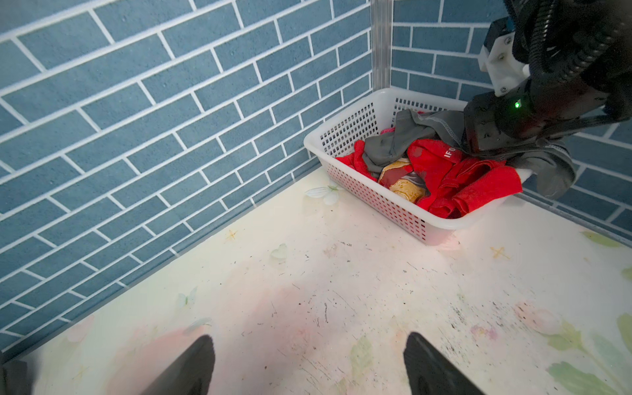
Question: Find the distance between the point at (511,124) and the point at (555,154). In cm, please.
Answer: ~10.4cm

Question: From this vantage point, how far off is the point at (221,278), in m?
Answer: It's roughly 0.439m from the lens.

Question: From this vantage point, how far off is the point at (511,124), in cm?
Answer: Estimated at 23.2cm.

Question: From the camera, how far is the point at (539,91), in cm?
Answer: 19.0cm from the camera.

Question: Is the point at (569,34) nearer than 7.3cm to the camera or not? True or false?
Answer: false

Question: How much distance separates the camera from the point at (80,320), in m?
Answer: About 0.465m.

